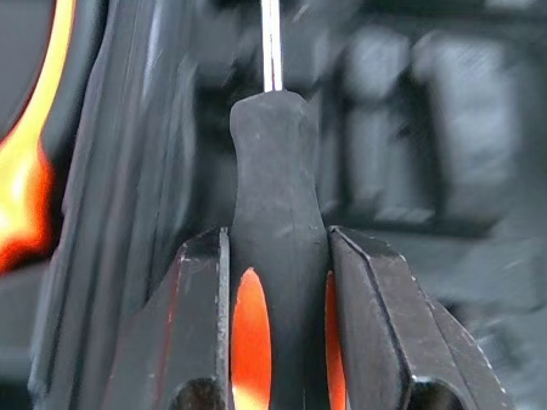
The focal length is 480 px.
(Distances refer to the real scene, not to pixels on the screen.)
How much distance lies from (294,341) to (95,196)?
0.178 feet

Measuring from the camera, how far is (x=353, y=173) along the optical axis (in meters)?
0.11

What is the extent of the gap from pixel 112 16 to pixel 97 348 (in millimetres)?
85

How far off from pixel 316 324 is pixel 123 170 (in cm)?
5.5

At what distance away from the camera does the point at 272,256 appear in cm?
10.3

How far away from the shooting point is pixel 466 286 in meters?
0.12

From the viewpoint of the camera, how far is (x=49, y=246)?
0.353 feet

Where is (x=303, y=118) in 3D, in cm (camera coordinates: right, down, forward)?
(0.8, -2.3, 12.9)

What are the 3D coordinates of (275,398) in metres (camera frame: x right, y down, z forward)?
(0.000, 0.035, 0.086)

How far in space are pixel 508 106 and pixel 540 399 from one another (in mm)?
77

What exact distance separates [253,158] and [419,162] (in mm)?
42

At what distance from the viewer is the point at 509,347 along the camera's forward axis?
117mm

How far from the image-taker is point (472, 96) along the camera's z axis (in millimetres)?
136

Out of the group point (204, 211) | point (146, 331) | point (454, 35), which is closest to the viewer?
point (146, 331)

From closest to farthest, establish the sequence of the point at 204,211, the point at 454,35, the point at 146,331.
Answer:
the point at 146,331 → the point at 204,211 → the point at 454,35

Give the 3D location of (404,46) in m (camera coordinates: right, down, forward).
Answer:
(0.036, -0.044, 0.138)

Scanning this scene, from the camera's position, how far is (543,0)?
15.1 centimetres

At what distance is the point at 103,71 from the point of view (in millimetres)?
119

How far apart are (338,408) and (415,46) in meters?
0.10

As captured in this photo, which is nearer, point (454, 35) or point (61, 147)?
point (61, 147)

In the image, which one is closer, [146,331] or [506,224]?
[146,331]

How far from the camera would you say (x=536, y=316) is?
0.12m
